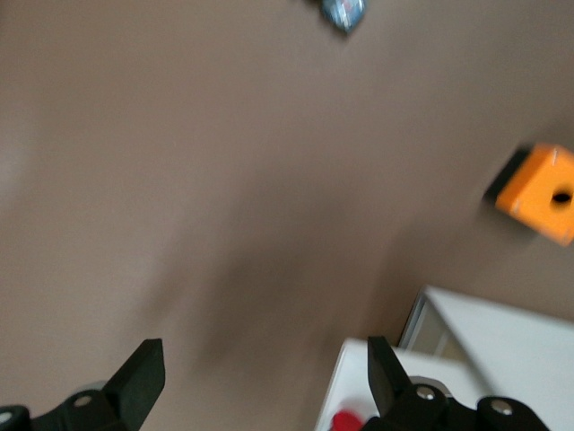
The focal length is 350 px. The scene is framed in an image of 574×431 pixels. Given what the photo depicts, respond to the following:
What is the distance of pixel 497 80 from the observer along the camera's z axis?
0.389 m

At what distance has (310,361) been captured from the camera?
51.9 cm

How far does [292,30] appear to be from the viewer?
15.25 inches

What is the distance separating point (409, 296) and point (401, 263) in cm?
5.1

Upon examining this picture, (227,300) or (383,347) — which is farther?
(227,300)

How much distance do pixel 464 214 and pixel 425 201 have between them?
2.05 inches

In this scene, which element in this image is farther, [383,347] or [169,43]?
[169,43]

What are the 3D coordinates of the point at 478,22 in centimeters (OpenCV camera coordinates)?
(20.6, -21.0, 37.3)

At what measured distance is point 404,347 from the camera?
1.585ft

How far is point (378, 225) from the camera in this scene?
0.449 metres

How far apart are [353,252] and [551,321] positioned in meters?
0.286

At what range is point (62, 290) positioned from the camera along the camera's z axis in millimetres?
508

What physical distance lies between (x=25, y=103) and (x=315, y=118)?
363mm

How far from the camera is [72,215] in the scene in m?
0.472

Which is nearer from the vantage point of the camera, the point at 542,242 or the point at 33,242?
the point at 542,242

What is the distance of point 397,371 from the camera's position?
118mm

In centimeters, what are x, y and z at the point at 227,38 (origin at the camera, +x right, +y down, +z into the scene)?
(-7.0, -20.4, 39.4)
